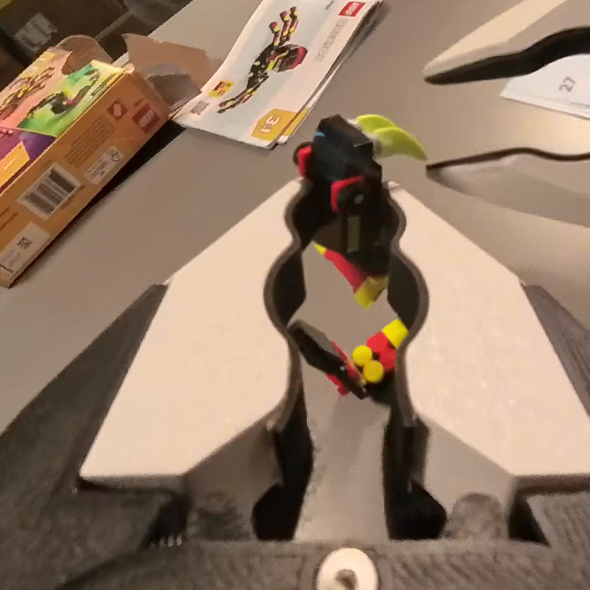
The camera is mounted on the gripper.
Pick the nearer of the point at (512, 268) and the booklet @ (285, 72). the point at (512, 268)
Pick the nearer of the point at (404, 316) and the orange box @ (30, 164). the point at (404, 316)
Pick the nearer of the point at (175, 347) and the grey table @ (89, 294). the point at (175, 347)
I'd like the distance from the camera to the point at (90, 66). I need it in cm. 36.1 centimetres
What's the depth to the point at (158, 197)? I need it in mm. 332 millimetres
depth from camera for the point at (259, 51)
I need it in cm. 35.6 centimetres
